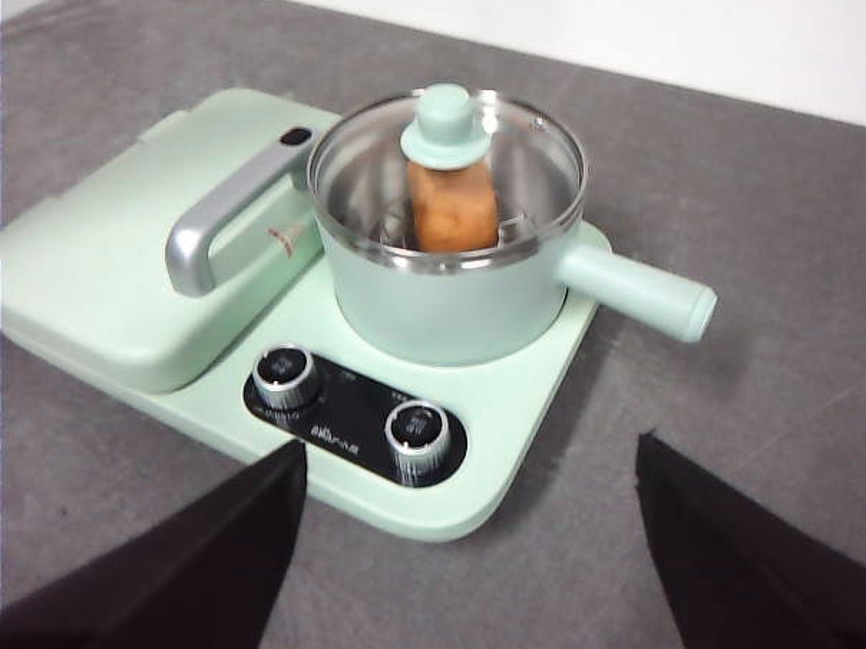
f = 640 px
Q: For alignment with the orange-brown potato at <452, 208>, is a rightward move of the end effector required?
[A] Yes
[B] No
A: [B] No
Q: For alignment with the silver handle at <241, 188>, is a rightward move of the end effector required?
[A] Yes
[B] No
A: [B] No
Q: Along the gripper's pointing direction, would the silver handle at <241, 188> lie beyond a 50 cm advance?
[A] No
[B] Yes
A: [A] No
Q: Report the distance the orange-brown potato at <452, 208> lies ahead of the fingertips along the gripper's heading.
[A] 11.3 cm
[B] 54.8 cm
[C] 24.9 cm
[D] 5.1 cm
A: [C] 24.9 cm
